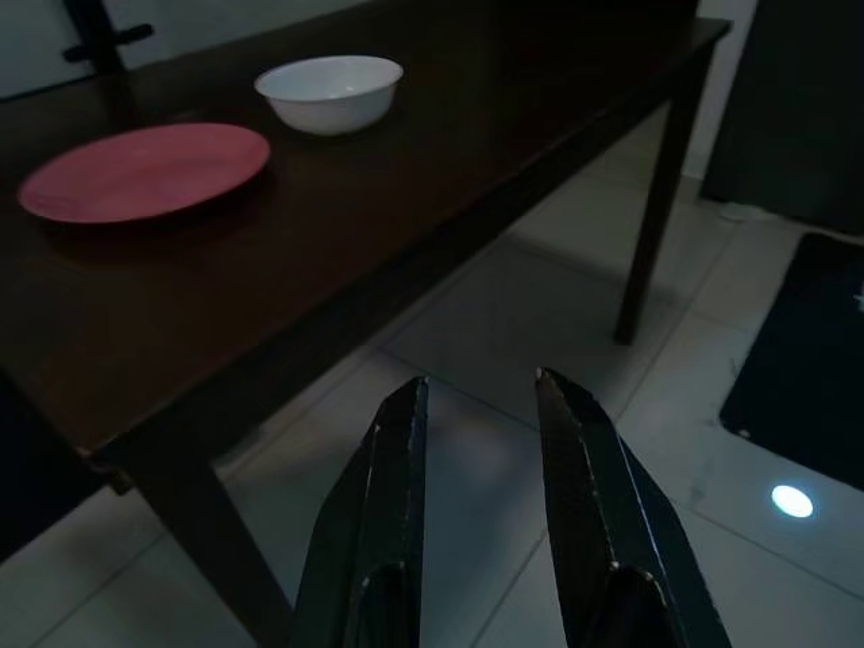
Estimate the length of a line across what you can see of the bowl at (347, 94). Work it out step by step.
Physical size ≈ 11.8 cm
Edge pixels: (269, 101), (394, 90)
Size in pixels = √((394 − 269)² + (101 − 90)²) = 125 px
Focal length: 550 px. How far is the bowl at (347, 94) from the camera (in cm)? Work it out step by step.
Depth = focal length × physical size / size in pixels = 550 × 11.8 / 125 = 51.9 cm
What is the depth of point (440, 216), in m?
0.41
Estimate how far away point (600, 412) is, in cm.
8.3
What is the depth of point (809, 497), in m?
0.94
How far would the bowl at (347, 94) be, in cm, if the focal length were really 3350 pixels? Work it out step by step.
Depth = focal length × physical size / size in pixels = 3350 × 11.8 / 125 = 316.2 cm
